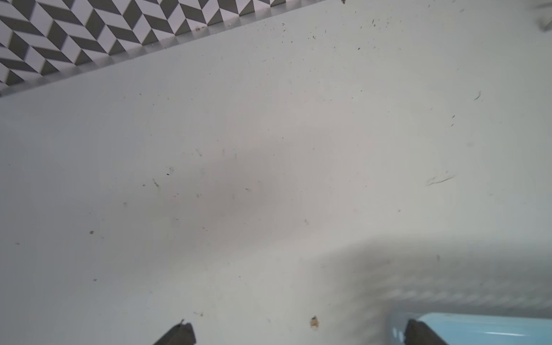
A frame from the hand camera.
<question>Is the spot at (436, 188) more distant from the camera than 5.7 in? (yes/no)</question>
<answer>Yes</answer>
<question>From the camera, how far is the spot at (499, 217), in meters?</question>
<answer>0.249</answer>
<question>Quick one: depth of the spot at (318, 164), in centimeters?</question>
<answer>28.4</answer>
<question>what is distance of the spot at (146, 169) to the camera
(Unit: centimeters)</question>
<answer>29.8</answer>
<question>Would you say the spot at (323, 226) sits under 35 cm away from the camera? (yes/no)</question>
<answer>Yes</answer>
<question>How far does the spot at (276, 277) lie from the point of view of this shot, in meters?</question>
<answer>0.242</answer>
